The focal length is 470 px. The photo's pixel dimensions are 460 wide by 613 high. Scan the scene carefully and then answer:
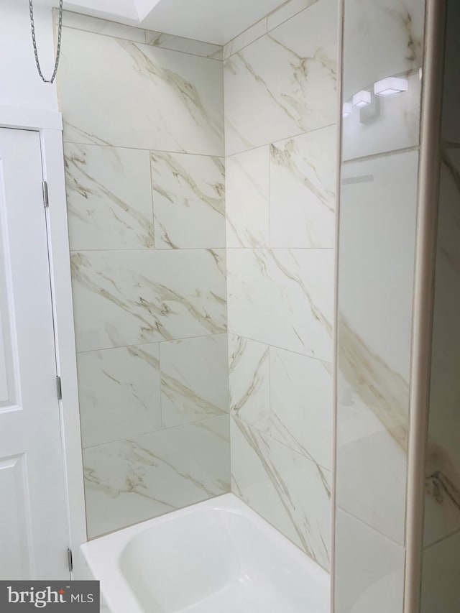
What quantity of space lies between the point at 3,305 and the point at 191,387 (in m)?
0.84

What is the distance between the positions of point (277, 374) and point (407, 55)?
1.42 metres

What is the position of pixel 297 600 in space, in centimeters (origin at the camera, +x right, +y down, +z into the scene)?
(25, 110, 174)

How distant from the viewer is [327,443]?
1.63 metres

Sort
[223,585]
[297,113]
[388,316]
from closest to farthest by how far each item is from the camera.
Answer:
[388,316]
[297,113]
[223,585]

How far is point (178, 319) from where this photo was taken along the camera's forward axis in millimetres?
2033

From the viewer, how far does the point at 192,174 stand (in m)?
2.01

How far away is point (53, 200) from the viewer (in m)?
1.72

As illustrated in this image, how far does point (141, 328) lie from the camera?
1947 mm

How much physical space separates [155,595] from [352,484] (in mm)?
1558

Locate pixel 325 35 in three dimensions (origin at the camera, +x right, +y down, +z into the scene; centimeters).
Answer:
(30, -86, 148)

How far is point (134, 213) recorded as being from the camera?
6.19 ft

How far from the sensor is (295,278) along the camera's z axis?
171 centimetres

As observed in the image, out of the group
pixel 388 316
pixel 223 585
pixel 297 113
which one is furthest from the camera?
pixel 223 585

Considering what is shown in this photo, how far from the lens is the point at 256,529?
1974 millimetres

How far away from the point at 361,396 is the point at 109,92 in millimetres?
1624

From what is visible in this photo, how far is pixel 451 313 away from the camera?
588mm

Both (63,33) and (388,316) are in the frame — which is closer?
(388,316)

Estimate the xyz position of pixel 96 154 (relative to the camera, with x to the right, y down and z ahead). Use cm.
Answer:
(-51, -59, 179)

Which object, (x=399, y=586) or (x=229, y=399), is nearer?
(x=399, y=586)

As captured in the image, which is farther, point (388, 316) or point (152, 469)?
point (152, 469)

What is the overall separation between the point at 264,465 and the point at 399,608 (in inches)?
55.1

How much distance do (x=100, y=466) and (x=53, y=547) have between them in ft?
1.19
